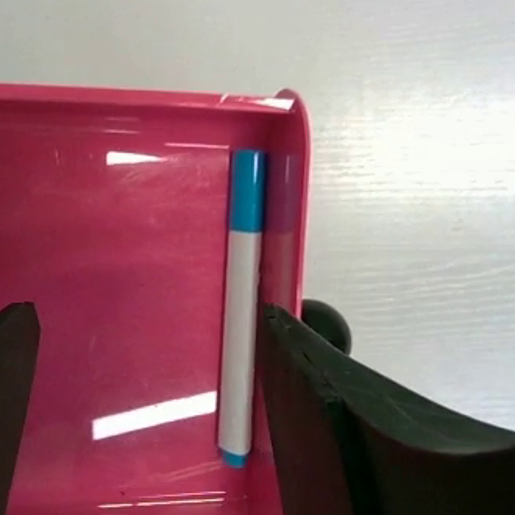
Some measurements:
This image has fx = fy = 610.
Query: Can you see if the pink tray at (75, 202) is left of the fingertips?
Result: yes
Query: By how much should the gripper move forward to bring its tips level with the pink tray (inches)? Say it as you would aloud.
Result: three inches
